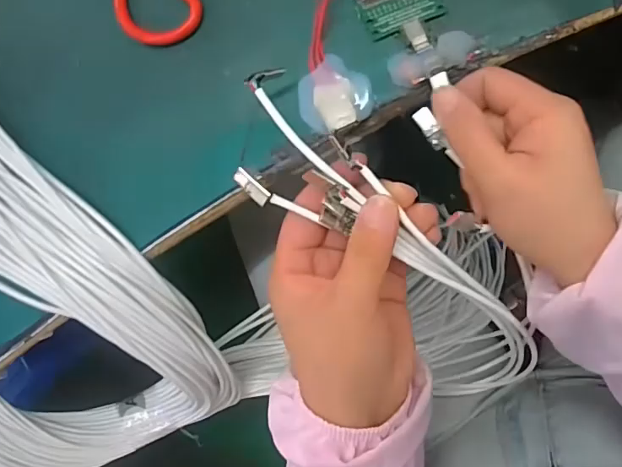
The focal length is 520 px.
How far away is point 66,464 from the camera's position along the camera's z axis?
0.36 m

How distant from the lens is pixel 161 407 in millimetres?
382

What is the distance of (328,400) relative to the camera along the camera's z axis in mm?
222

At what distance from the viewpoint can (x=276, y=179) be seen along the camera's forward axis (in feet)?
0.84

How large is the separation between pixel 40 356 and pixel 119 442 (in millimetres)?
719

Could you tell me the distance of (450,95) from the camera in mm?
213

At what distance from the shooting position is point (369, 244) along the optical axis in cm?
22.1

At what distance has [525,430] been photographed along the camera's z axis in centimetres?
31.3

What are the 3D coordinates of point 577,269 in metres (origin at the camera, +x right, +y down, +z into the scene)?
(0.115, 0.014, 0.204)

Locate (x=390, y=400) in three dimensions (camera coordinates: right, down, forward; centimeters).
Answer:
(3.6, 7.8, 23.3)

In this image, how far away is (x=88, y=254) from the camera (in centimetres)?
26.5

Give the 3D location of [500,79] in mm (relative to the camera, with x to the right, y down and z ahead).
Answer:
(79, -68, 206)

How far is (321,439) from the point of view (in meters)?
0.22
